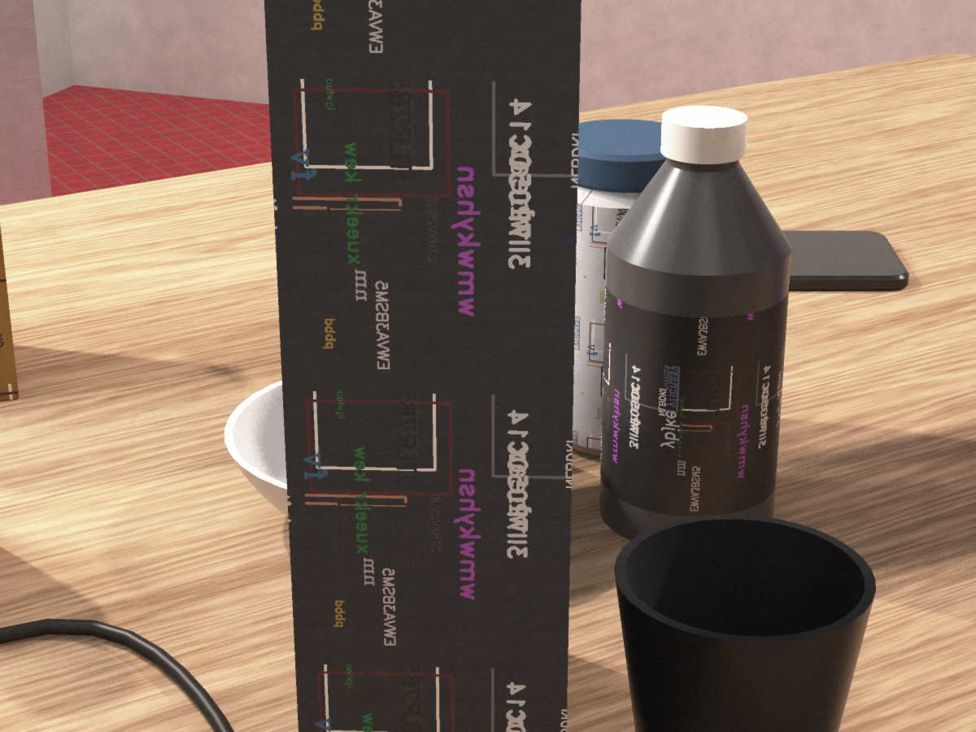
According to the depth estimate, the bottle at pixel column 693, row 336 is 64.4 cm from the camera.
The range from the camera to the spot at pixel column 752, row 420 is 66.3 cm.
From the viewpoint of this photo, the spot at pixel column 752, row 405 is 66.0 cm away.
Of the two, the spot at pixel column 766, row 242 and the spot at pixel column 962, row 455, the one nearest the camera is the spot at pixel column 766, row 242.
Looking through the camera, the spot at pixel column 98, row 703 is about 58.5 cm away.
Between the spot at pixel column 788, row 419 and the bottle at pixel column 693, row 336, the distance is 15.8 cm.
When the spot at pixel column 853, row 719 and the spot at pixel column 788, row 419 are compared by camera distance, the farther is the spot at pixel column 788, row 419.
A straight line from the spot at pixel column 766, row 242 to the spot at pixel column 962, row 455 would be 16.6 cm long.
